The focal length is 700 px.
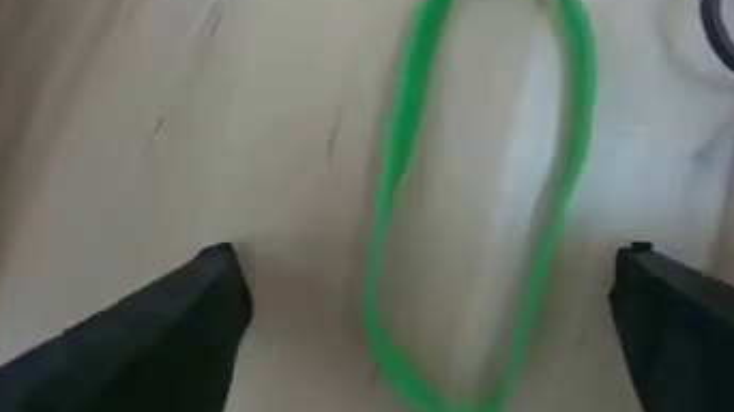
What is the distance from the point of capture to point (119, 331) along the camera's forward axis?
7.7 cm

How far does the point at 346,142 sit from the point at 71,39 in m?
0.04

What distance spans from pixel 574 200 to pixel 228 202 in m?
0.05

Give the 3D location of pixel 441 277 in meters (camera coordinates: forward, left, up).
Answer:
(0.107, -0.011, -0.011)

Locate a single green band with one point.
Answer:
(481, 177)

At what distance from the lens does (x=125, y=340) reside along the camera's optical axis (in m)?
0.07

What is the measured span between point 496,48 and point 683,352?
0.05 m

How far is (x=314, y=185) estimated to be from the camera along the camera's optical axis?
105 millimetres

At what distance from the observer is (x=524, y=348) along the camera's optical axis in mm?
108

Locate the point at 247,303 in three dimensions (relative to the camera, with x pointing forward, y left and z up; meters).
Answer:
(0.107, 0.018, -0.015)

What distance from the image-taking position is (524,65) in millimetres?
105

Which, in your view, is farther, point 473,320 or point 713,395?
point 473,320

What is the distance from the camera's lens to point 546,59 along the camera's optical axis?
0.343ft

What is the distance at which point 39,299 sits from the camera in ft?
0.35

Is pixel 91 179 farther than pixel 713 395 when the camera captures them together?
Yes

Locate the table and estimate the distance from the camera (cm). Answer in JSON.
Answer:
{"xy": [168, 20], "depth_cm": 10.3}

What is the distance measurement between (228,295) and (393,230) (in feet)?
0.09

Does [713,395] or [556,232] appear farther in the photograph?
[556,232]

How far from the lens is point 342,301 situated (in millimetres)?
107
